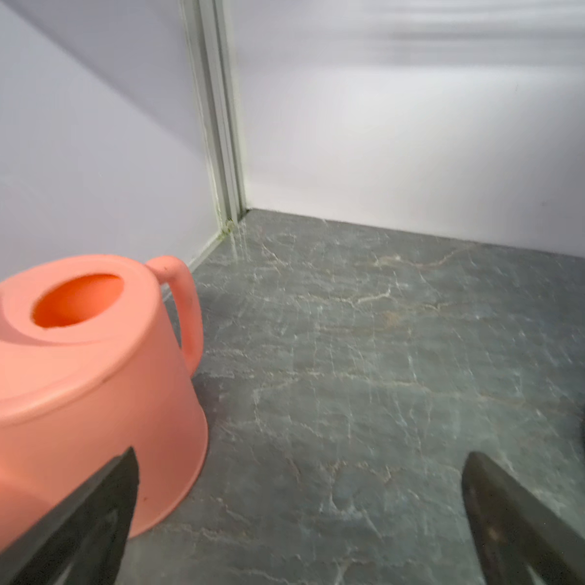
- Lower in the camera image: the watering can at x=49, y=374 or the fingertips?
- The fingertips
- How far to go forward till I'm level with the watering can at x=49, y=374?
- Approximately 0.033 m
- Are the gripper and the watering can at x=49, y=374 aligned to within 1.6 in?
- No
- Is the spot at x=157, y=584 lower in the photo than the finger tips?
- Yes
